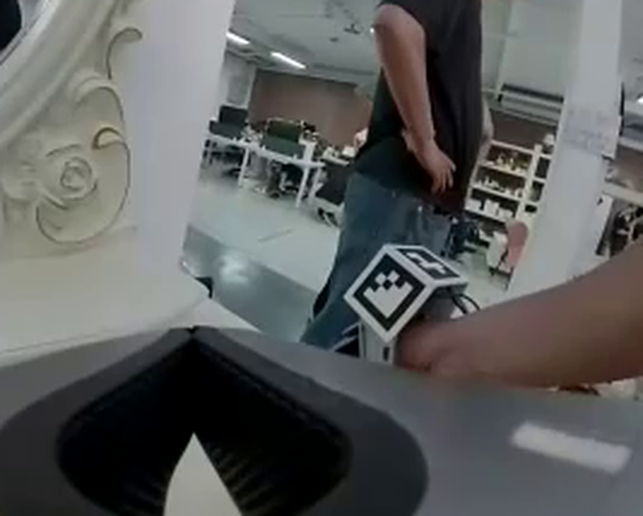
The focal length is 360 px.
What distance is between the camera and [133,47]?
0.293 meters

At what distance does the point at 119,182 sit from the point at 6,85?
0.553 ft

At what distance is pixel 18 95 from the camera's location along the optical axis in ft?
0.672

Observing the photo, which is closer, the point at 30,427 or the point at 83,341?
the point at 30,427

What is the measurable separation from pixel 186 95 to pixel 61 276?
0.933 ft

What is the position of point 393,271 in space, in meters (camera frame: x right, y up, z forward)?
(0.064, -0.012, 0.348)

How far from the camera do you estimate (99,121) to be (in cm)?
29.8

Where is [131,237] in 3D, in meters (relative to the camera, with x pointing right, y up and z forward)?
(-0.230, 0.017, 0.410)

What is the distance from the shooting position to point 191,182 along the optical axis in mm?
532

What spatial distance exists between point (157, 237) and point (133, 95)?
233 mm

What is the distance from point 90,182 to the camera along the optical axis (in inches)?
12.08

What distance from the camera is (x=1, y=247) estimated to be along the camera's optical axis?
259 mm

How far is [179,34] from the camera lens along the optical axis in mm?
360

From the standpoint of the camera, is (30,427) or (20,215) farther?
(20,215)

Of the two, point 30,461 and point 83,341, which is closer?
point 30,461

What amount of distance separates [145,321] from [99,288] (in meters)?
0.067

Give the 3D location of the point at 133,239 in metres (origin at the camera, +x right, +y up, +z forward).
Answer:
(-0.230, 0.014, 0.417)

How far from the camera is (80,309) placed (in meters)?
0.281

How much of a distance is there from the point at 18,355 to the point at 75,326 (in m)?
0.057

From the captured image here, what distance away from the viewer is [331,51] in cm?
408.8

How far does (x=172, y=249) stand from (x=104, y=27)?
36.8 cm
